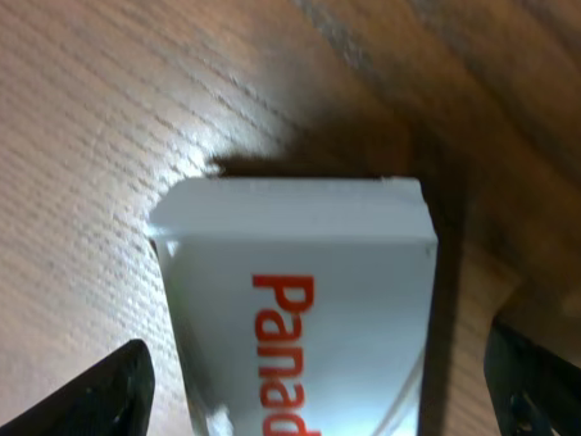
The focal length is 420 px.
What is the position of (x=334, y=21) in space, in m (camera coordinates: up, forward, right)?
(0.038, 0.079, 0.008)

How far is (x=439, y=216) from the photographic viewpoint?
8.8 cm

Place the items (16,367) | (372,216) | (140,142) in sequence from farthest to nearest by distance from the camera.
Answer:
(16,367) > (140,142) > (372,216)

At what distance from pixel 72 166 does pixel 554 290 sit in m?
0.12

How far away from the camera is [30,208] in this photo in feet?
0.36

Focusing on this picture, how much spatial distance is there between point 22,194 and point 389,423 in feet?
0.34

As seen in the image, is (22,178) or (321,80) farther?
(22,178)

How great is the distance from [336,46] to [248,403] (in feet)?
0.24

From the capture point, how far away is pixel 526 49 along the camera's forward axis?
7.3cm

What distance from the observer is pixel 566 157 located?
7.8 cm

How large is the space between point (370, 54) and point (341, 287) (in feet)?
0.15

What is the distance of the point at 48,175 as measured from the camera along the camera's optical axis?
0.345 ft

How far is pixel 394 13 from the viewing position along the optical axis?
0.08 meters

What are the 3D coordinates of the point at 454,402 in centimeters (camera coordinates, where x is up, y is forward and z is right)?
(-4.7, 10.4, 4.2)

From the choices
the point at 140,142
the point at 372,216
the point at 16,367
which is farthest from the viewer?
the point at 16,367

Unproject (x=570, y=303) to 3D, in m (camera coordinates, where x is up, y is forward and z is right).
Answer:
(-0.019, 0.088, 0.061)

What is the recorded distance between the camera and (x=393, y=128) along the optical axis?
0.08 m

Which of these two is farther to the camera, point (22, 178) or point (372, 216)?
point (22, 178)

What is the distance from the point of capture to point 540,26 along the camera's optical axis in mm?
72

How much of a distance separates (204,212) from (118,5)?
4.8 cm

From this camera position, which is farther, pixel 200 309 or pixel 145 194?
pixel 145 194

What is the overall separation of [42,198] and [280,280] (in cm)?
7.2

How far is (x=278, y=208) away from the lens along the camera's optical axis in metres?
0.08
